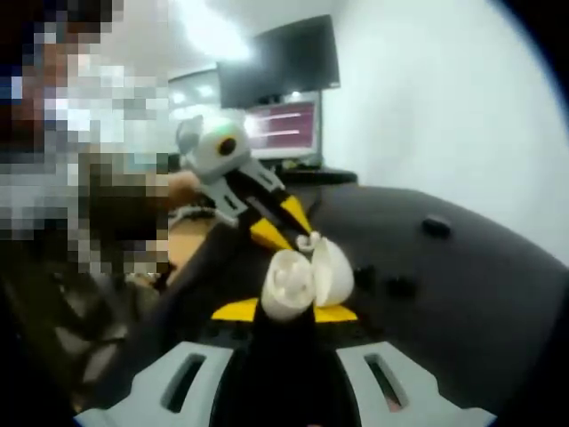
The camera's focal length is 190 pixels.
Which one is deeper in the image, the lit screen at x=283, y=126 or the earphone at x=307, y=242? the lit screen
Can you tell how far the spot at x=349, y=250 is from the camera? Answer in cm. around 20.0 centimetres
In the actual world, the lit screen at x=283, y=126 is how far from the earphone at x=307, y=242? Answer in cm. around 67.0 centimetres
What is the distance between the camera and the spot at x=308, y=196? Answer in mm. around 496 millimetres
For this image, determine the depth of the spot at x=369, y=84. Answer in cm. around 89.9 centimetres
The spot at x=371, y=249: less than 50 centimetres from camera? yes
